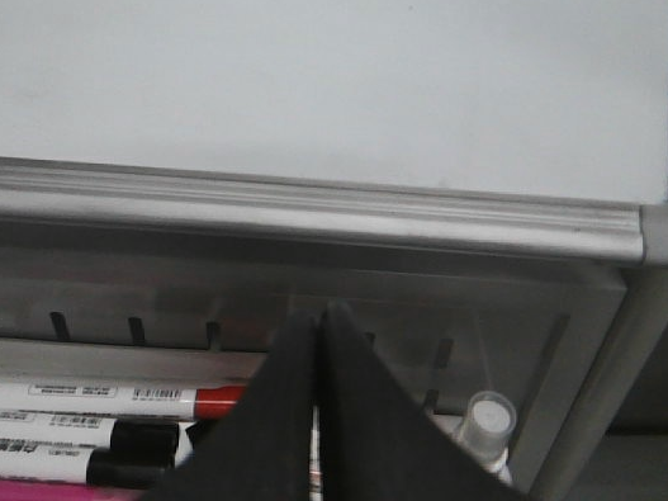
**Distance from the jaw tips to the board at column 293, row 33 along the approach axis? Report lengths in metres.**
Around 0.122 metres to go.

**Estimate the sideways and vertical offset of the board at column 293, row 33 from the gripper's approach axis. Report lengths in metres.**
The gripper should go 0.009 metres to the left and 0.044 metres up.

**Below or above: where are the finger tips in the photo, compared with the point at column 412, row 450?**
The finger tips appear above the point at column 412, row 450 in the photo.

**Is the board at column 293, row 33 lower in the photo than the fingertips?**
No.

